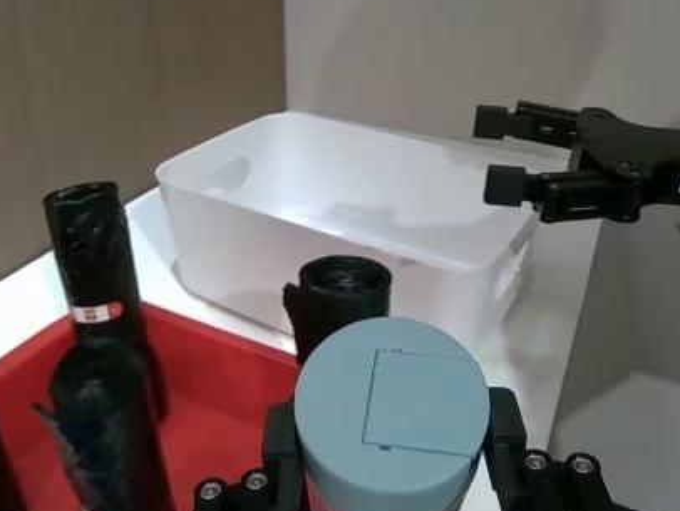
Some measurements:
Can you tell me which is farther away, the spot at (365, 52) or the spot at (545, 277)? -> spot at (365, 52)
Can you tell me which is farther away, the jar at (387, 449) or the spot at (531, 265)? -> spot at (531, 265)
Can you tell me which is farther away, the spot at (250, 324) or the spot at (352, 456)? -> spot at (250, 324)
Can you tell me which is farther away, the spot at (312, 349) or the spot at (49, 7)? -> spot at (49, 7)
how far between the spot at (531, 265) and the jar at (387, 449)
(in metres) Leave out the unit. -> 0.516
